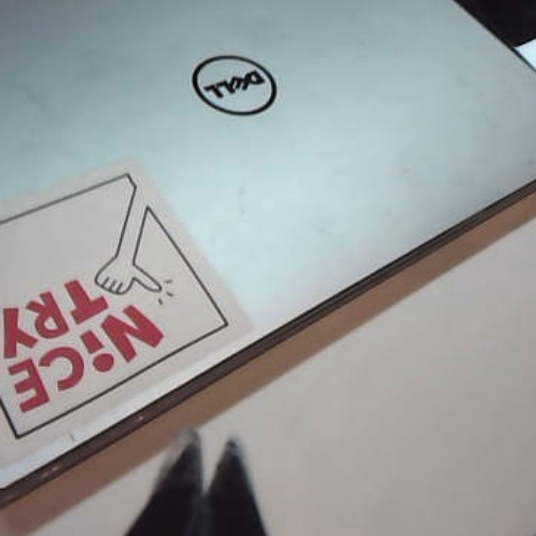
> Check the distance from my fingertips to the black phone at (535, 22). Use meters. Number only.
0.391
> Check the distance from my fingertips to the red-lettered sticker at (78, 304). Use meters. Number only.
0.149
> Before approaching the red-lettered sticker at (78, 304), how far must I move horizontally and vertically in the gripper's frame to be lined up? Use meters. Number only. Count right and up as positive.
(-0.060, -0.064)
